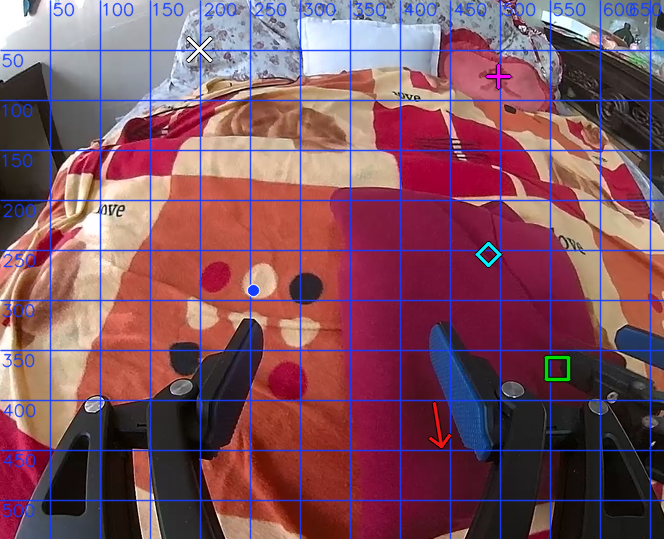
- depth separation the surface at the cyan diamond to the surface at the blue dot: 2.3 in
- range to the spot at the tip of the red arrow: 5.1 in
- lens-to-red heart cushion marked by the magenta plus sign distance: 27.9 in
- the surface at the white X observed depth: 28.3 in
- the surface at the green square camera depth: 5.7 in
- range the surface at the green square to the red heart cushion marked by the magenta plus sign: 35.9 in
